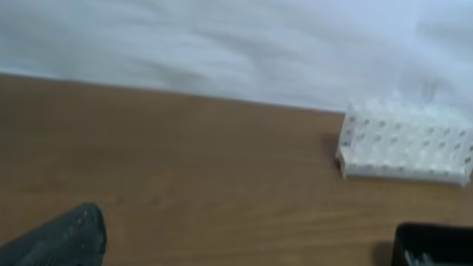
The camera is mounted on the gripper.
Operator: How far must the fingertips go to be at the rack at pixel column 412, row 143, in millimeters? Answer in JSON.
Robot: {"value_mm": 426}
